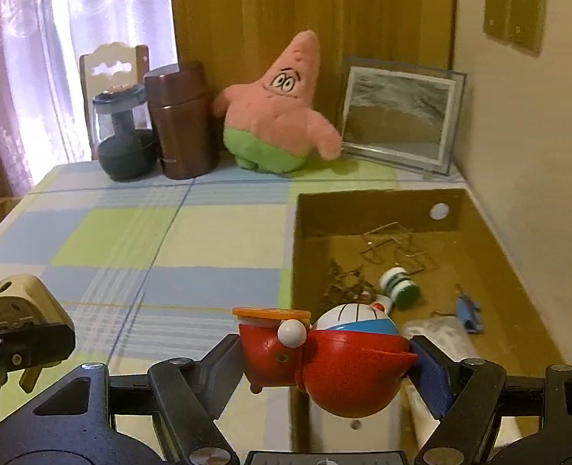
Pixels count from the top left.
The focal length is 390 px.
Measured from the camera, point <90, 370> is 0.083 meters away.
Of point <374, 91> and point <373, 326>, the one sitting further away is point <374, 91>.
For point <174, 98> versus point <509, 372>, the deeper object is point <174, 98>.
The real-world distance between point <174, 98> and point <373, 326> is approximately 0.596 meters.
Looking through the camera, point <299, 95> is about 0.626 meters away.
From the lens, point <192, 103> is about 0.634 meters away.
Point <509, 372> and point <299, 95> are 0.509 meters apart.
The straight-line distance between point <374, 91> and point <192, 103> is 0.307 meters.
